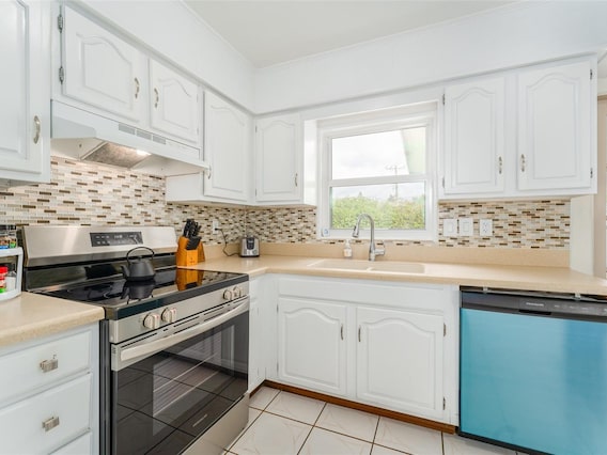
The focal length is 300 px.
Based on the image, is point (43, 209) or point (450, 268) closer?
point (43, 209)

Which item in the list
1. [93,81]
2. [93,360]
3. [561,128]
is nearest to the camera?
[93,360]

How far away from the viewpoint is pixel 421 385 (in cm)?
164

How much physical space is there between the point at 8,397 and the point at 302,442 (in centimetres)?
129

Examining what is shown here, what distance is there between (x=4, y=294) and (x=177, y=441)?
86cm

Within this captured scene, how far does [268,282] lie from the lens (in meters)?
1.98

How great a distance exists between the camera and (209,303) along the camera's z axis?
1.43 m

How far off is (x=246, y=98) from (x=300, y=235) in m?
1.20

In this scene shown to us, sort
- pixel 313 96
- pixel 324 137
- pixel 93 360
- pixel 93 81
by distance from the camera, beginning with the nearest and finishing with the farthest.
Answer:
pixel 93 360 → pixel 93 81 → pixel 313 96 → pixel 324 137

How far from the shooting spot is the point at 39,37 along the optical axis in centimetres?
113

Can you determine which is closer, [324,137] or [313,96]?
[313,96]

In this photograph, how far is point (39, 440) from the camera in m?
0.85

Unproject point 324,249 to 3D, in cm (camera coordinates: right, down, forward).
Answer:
(18, 18, 250)

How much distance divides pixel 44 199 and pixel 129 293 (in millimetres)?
649

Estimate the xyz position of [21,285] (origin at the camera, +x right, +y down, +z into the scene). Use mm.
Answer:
(-1172, 242, 1251)

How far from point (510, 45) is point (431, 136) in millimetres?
705

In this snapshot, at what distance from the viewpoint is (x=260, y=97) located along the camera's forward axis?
2.43 metres

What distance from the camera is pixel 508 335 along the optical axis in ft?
4.74

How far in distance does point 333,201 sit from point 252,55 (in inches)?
51.9

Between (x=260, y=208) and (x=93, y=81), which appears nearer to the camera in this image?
(x=93, y=81)

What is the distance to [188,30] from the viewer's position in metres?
1.80

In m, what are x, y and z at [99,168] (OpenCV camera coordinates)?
(-1.11, -0.32, 1.63)

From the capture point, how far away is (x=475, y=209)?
206cm
